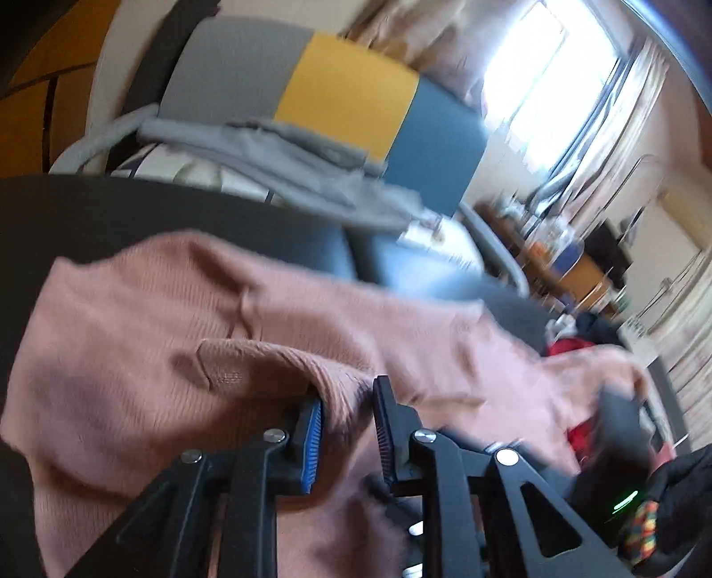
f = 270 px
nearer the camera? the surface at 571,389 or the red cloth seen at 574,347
the surface at 571,389
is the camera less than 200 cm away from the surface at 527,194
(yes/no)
yes
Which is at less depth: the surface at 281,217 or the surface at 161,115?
the surface at 281,217
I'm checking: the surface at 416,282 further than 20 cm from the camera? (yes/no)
yes
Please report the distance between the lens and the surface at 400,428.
~8.5 cm
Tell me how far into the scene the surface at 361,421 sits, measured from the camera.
~11.2 cm
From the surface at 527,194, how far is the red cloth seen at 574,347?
~131.0 cm
